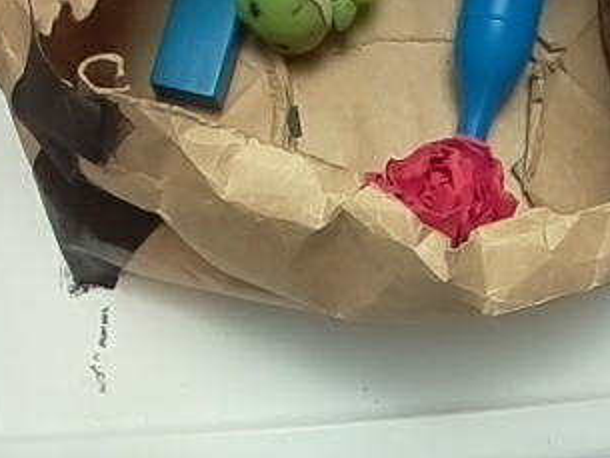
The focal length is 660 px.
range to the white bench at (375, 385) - 27.7 cm
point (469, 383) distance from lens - 27.6 cm
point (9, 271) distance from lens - 29.5 cm
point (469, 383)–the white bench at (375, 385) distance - 4.0 cm
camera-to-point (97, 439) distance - 27.8 cm
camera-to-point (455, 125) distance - 29.3 cm
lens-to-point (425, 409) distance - 27.5 cm
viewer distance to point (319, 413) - 27.6 cm
